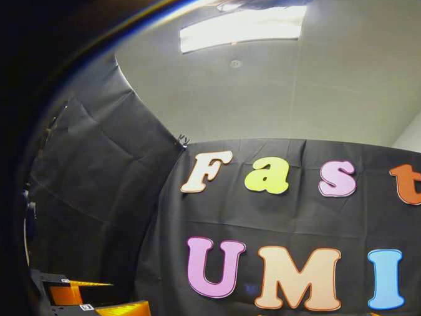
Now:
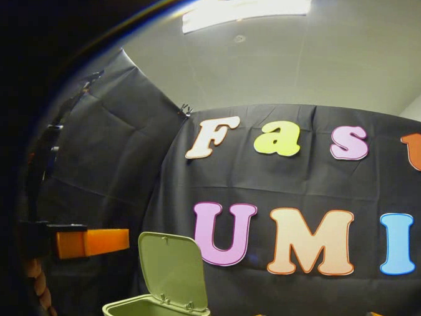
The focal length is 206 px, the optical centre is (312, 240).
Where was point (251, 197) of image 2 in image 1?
[240, 235]
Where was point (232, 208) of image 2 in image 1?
[223, 245]
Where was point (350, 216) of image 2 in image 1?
[337, 254]
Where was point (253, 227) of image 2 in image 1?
[242, 263]
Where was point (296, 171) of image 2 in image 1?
[285, 209]
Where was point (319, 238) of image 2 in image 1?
[306, 276]
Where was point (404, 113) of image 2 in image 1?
[395, 144]
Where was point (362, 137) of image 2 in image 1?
[350, 172]
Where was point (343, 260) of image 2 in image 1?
[330, 297]
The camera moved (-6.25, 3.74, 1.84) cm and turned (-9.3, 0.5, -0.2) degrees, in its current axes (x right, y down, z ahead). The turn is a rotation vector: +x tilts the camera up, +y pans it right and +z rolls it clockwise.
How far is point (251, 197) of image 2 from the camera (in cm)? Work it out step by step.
Match in image 1: (240, 235)
Lens distortion: too large to triangulate
Depth ≈ 85.3 cm
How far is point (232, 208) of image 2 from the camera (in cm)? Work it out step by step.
Match in image 1: (223, 245)
Lens distortion: too large to triangulate
Depth ≈ 83.9 cm
